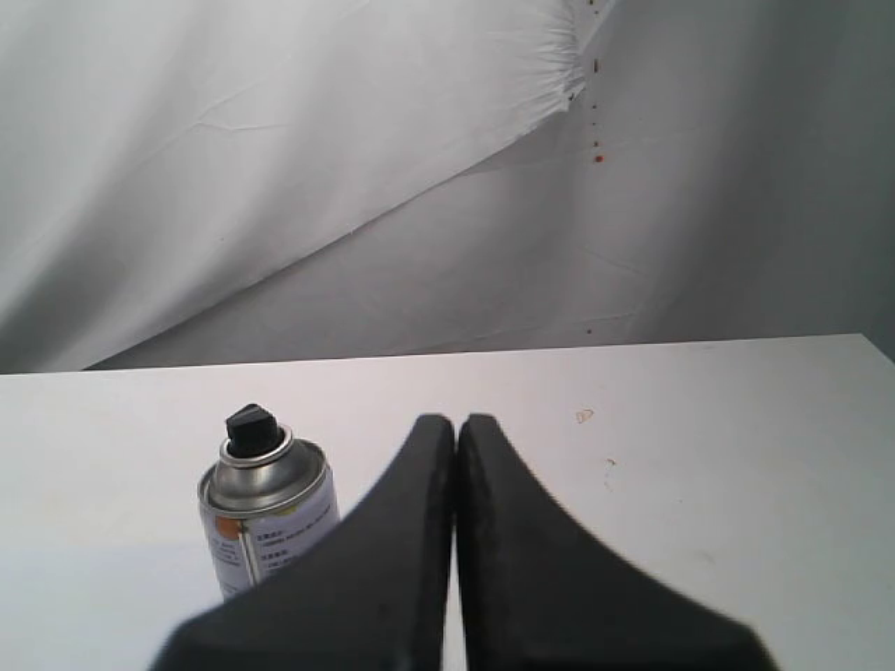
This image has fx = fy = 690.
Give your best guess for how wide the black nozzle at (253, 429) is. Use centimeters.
2.1
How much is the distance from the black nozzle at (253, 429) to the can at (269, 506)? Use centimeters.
3.4
